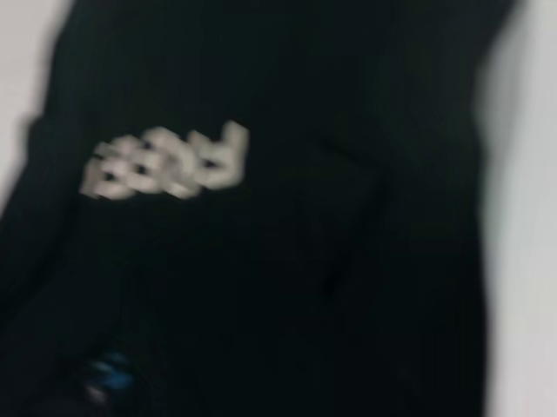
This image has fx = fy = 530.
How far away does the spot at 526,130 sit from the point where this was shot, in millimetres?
252 millimetres
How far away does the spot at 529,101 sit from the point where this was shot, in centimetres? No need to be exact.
25 centimetres
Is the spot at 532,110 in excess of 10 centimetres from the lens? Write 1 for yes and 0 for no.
1
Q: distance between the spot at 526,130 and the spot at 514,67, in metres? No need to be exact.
0.04 metres
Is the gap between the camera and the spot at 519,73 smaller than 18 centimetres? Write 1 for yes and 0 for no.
0
